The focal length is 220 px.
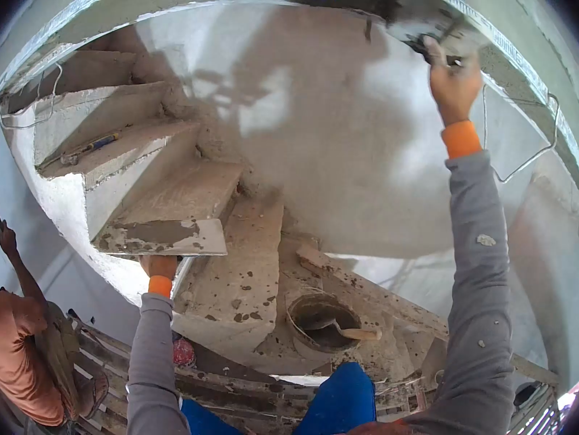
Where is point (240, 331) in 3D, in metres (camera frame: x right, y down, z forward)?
(-0.140, 0.324, 0.566)

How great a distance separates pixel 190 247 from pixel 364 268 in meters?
1.318

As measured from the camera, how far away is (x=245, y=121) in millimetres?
992

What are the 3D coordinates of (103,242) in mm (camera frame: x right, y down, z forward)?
(-402, 51, 355)

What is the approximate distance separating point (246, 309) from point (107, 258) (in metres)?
0.426

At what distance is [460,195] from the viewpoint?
0.232m

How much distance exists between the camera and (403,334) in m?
1.933

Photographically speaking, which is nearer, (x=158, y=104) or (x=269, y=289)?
(x=269, y=289)

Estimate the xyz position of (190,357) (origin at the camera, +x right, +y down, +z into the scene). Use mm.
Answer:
(-1148, 1612, 2018)

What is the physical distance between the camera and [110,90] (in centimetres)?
49.8

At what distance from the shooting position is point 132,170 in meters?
0.538

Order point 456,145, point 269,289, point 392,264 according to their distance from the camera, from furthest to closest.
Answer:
1. point 392,264
2. point 269,289
3. point 456,145

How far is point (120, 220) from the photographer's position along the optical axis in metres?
0.534

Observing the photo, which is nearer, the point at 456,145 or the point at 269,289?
the point at 456,145

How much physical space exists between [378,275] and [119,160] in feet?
5.420

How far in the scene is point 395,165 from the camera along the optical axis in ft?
3.685

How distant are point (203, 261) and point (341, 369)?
580 millimetres

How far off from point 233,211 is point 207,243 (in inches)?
25.23

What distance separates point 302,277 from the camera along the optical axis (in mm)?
1064

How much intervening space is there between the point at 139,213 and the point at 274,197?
777mm

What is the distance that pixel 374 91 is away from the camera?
90.4 centimetres

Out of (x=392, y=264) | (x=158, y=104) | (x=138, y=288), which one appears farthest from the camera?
(x=392, y=264)

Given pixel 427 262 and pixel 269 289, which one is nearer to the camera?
pixel 269 289
